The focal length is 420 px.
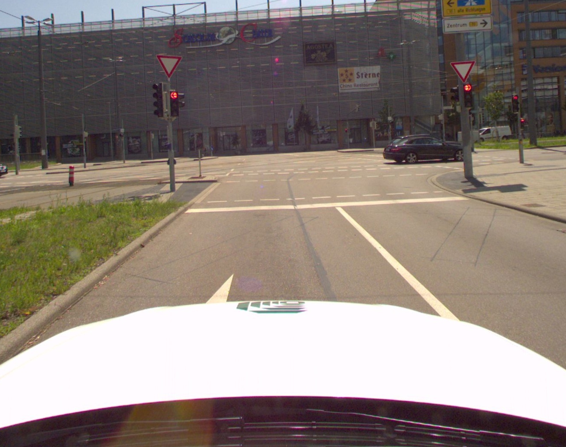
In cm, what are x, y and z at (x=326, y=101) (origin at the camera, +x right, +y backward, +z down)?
(715, -6663, -1974)

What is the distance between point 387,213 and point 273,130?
201 feet

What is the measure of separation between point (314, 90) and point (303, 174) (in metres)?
52.0

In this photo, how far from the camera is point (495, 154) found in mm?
25991

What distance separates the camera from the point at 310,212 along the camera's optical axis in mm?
9164

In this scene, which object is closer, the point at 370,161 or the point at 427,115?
the point at 370,161

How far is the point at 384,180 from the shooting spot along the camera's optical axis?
15.0 meters

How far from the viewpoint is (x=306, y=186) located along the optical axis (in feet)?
45.6

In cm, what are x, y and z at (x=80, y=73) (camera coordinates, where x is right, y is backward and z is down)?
(-3623, -6957, -2596)

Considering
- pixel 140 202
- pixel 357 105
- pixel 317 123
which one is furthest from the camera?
pixel 317 123

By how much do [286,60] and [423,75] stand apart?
22447 mm

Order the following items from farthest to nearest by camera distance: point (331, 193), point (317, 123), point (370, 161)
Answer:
point (317, 123) > point (370, 161) > point (331, 193)

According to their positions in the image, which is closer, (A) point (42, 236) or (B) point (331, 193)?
(A) point (42, 236)

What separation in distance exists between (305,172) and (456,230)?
1261 cm

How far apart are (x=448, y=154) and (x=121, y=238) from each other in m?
20.0

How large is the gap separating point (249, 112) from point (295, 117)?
7.68 metres

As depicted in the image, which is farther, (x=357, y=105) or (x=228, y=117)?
(x=228, y=117)

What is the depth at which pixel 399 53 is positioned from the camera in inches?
2559

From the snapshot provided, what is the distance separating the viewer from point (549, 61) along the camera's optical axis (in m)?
71.0

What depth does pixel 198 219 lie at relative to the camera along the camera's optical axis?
8422 mm

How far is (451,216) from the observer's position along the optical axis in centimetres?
826

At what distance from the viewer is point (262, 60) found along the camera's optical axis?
6803 centimetres

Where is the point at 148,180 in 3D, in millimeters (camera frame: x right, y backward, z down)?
(-5901, -18051, -1851)
